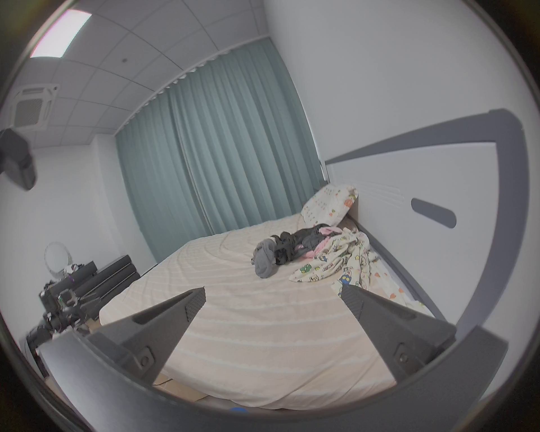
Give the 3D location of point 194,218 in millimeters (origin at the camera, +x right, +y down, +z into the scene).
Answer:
(-1121, 42, 2027)

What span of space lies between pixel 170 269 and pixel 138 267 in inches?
73.98

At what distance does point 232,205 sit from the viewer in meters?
1.93

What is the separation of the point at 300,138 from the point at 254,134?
22.34 inches

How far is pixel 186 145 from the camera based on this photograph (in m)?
1.76

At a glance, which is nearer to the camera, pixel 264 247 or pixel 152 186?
pixel 264 247

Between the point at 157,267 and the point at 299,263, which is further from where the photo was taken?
the point at 157,267

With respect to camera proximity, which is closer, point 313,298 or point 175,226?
point 313,298

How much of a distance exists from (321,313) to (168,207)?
2472 millimetres

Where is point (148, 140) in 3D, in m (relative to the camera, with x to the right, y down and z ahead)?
(-1.985, -1.246, 1.796)

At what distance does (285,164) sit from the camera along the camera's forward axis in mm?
1741

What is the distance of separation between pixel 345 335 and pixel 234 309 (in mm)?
414

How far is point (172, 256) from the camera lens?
1477mm

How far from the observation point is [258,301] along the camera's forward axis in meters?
0.54

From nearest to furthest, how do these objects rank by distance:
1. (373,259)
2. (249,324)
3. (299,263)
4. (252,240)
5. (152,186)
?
(249,324) < (373,259) < (299,263) < (252,240) < (152,186)

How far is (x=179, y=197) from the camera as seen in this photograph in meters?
1.98

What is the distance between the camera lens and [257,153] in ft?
5.63

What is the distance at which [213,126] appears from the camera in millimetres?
1673

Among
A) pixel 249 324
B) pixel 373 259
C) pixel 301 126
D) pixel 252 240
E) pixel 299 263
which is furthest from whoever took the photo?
pixel 301 126

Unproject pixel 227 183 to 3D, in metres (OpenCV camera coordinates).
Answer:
(-0.557, -0.426, 1.858)

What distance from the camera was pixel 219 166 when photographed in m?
1.81

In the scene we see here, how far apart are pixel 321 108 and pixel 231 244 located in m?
1.36

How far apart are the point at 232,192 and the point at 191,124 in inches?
46.23
